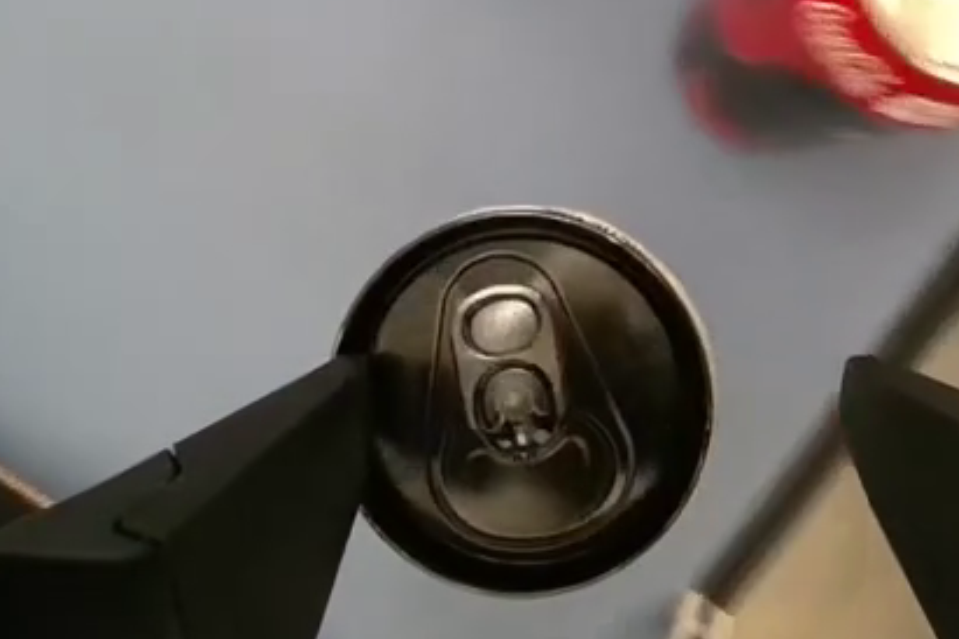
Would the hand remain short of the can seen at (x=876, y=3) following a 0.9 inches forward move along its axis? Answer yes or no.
Yes
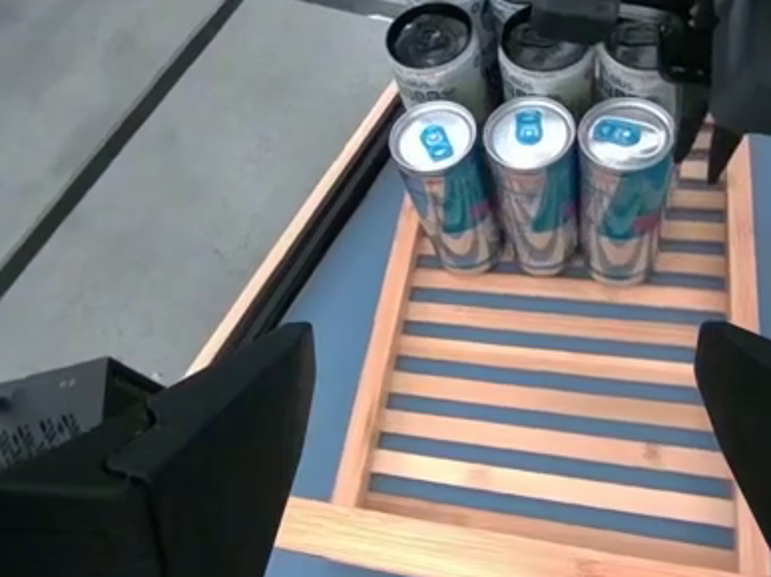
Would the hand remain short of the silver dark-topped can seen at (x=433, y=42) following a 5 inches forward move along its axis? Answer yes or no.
Yes
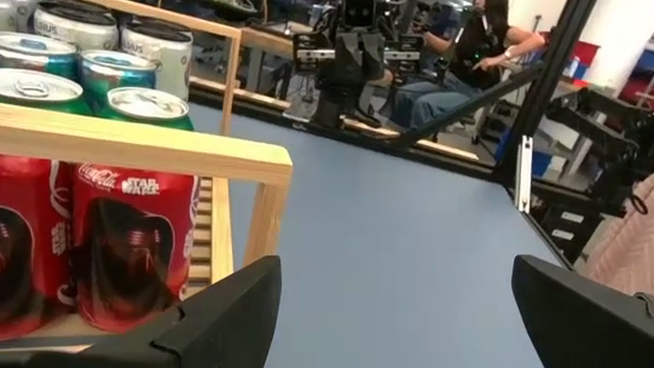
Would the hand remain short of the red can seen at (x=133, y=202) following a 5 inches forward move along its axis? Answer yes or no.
No
